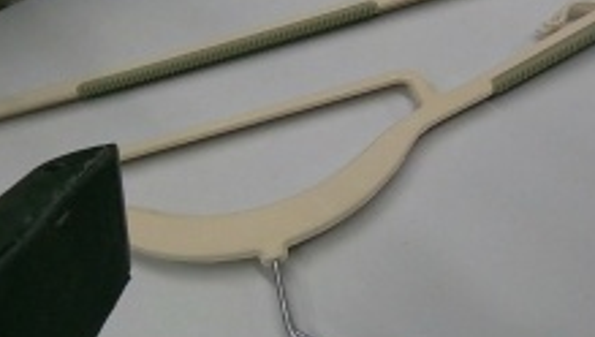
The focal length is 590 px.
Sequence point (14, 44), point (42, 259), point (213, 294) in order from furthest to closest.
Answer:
1. point (14, 44)
2. point (213, 294)
3. point (42, 259)

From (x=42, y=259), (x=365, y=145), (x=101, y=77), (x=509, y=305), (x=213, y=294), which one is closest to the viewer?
(x=42, y=259)

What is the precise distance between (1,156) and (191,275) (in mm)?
121

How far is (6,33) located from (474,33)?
0.846 feet

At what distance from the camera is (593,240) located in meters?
0.189

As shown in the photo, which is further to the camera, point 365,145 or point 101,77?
point 101,77

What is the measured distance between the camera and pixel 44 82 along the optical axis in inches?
11.94

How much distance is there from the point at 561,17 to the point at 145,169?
19.6cm

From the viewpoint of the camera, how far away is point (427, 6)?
11.25 inches

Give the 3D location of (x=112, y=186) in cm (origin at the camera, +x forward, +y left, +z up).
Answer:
(9.1, 2.8, -0.3)

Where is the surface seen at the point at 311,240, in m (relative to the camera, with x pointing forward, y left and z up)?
(0.211, -0.005, -0.025)

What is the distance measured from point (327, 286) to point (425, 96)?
93 mm

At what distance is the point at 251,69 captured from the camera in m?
0.279

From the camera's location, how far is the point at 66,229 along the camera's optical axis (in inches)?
3.10

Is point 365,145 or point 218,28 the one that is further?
point 218,28

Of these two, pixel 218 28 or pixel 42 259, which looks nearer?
pixel 42 259

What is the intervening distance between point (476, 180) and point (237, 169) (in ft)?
0.305

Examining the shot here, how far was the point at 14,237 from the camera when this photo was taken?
69 millimetres

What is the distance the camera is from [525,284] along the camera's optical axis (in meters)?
0.185

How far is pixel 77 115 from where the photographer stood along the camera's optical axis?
281 mm

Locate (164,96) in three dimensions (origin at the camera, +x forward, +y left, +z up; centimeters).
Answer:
(27.8, 6.2, 3.4)

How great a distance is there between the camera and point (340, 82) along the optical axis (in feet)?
0.858
